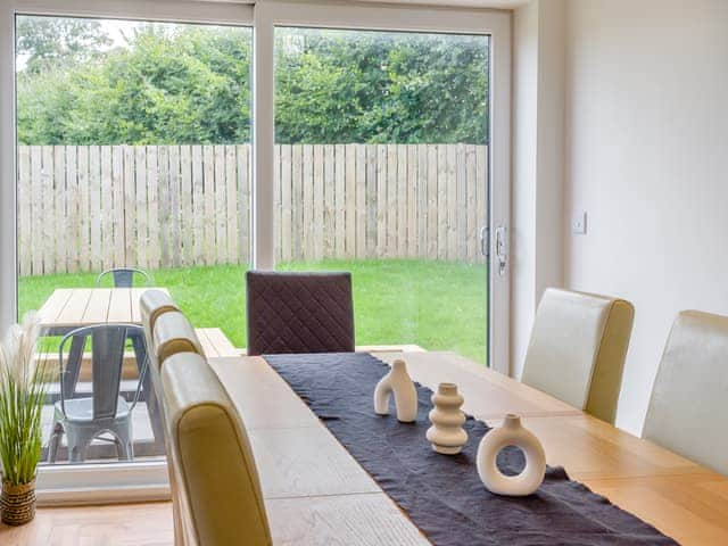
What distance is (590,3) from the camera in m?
3.71

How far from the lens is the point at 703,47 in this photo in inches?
117

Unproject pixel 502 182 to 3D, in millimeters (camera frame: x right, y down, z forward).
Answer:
(655, -428, 4203)

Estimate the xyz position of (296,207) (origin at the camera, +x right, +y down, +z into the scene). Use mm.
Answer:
(-307, -297, 4023)

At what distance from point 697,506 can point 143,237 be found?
301cm

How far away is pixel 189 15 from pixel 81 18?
0.46m

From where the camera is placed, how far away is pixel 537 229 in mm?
3986

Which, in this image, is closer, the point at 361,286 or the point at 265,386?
the point at 265,386

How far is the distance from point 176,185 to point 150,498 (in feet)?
4.45

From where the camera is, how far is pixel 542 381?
2.49m

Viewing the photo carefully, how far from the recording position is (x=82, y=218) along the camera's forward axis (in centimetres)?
387

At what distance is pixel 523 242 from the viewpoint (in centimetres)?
412

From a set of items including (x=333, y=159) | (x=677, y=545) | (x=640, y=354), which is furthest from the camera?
(x=333, y=159)

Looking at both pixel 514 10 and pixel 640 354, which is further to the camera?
pixel 514 10

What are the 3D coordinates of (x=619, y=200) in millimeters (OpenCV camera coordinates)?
(1013, -286, 3520)

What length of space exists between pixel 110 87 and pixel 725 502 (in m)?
3.20

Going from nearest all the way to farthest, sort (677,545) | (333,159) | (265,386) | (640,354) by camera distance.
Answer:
1. (677,545)
2. (265,386)
3. (640,354)
4. (333,159)

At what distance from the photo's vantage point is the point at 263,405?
82.1 inches

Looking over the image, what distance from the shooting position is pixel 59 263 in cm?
385

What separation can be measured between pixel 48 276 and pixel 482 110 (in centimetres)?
211

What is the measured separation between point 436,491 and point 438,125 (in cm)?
294

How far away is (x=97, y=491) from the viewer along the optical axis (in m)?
3.73

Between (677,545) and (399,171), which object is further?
(399,171)
